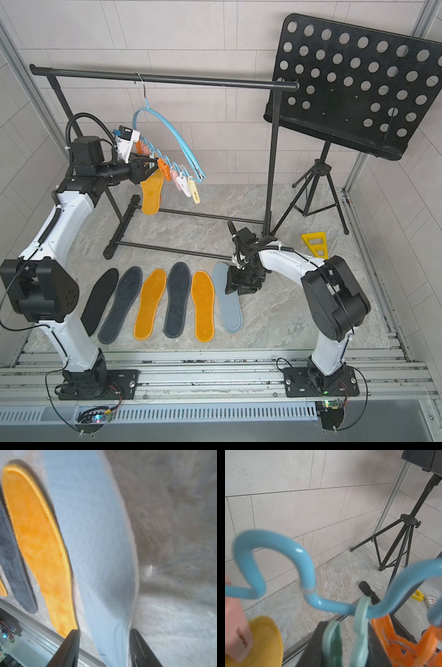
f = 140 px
In which direction and by how much should the end effector translate sideways to align with the teal clip at pixel (360,624)? Reply in plain English. To line the gripper up with the teal clip at pixel (360,624), it needs to move 0.8 centimetres to the right.
Looking through the wrist camera, do I go up or down to face the teal clip at pixel (360,624) head-on? Reply in plain English. The gripper, to aim squarely at the teal clip at pixel (360,624), must move in the image up.
